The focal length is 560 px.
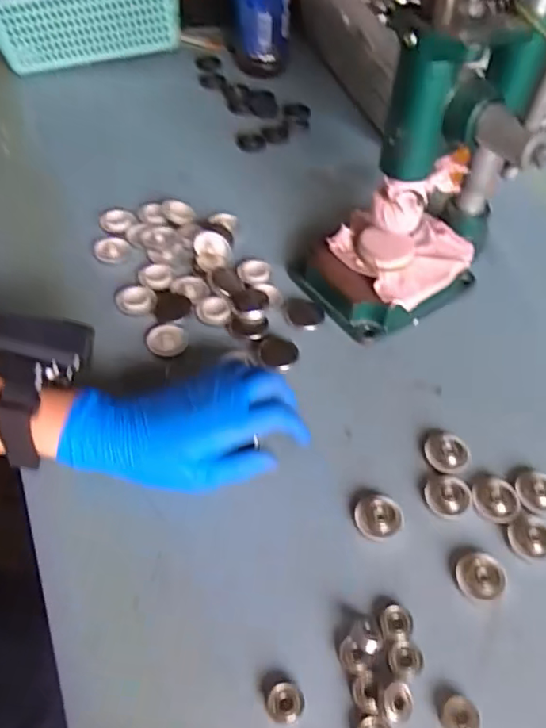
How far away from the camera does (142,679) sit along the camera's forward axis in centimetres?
30.6

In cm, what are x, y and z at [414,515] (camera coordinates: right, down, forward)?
(10.2, 10.9, 38.0)

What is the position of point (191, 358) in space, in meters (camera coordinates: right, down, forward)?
(-0.067, -0.001, 0.480)

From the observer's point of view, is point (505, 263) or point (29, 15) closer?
point (505, 263)

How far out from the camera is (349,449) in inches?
16.40

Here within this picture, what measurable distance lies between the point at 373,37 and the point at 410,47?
325 mm

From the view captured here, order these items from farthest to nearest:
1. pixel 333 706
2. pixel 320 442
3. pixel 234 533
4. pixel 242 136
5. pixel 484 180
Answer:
pixel 242 136, pixel 484 180, pixel 320 442, pixel 234 533, pixel 333 706

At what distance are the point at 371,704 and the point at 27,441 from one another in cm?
27.4

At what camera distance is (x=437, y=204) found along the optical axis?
55.6cm

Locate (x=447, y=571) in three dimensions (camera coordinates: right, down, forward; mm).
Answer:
(118, 141, 353)

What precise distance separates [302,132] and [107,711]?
2.199 feet

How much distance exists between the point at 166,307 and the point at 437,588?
32.7cm

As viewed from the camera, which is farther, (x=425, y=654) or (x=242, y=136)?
(x=242, y=136)

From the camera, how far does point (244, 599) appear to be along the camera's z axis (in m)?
0.34

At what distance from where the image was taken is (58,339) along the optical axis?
0.37 metres

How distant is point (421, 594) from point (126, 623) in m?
0.19

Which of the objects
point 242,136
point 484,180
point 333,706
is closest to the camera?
point 333,706

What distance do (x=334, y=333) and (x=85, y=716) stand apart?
342mm

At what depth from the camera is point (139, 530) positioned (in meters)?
0.37

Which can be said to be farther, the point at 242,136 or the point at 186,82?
the point at 186,82

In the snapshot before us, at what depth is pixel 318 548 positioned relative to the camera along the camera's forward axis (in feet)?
1.19

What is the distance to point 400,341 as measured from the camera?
50.3 centimetres

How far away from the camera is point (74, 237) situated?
0.60 metres
